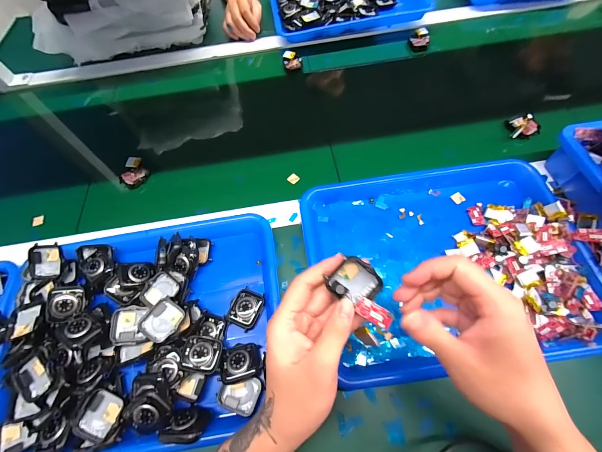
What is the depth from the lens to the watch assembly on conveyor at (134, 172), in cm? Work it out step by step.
Opposite edges: (141, 157), (128, 188)
Real span parallel to the image plane ≈ 5.5 cm
Span in the image = √((141 − 128)² + (188 − 157)²) = 34 px
Focal length ≈ 280 px
Distance from the camera = focal length × real span ÷ span in the image = 280 × 5.5 ÷ 34 = 45.3 cm
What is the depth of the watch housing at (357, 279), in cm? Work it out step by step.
Opposite edges: (337, 267), (372, 300)
Real span parallel to the image plane ≈ 4.1 cm
Span in the image = √((372 − 337)² + (300 − 267)²) = 48 px
Distance from the camera = focal length × real span ÷ span in the image = 280 × 4.1 ÷ 48 = 23.9 cm
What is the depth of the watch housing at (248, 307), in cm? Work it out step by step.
Opposite edges: (254, 292), (237, 326)
Real span parallel to the image plane ≈ 4.6 cm
Span in the image = √((254 − 237)² + (326 − 292)²) = 38 px
Distance from the camera = focal length × real span ÷ span in the image = 280 × 4.6 ÷ 38 = 33.9 cm
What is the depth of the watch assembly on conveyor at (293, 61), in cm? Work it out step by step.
Opposite edges: (291, 50), (291, 71)
Real span parallel to the image plane ≈ 4.2 cm
Span in the image = 71 − 50 = 21 px
Distance from the camera = focal length × real span ÷ span in the image = 280 × 4.2 ÷ 21 = 56.0 cm
